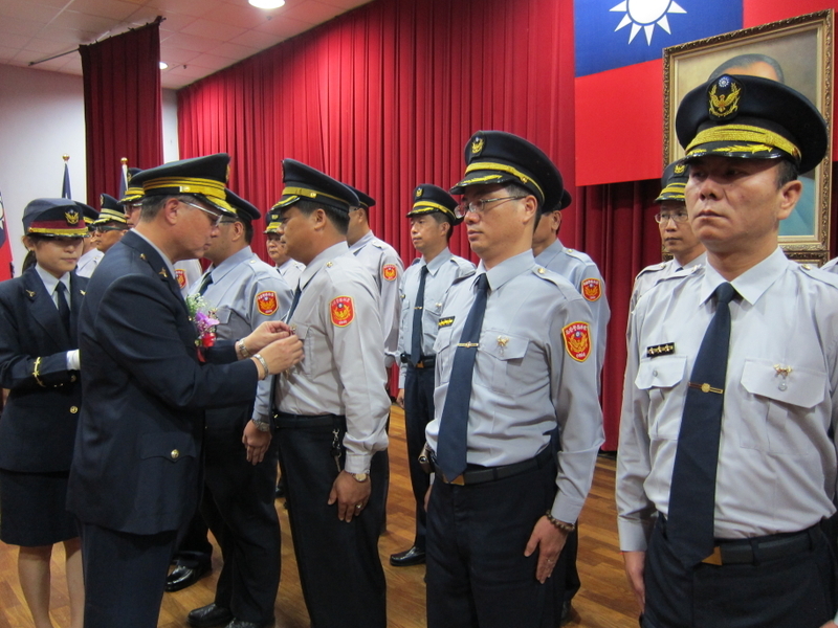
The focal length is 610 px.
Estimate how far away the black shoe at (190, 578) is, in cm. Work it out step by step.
Edges: (168, 574), (211, 572)
Physical size parallel to the image plane ≈ 19.1 cm
Size in pixels = √((211 − 168)² + (574 − 572)²) = 43 px
Distance from the camera = focal length × physical size ÷ size in pixels = 610 × 19.1 ÷ 43 = 271.0 cm
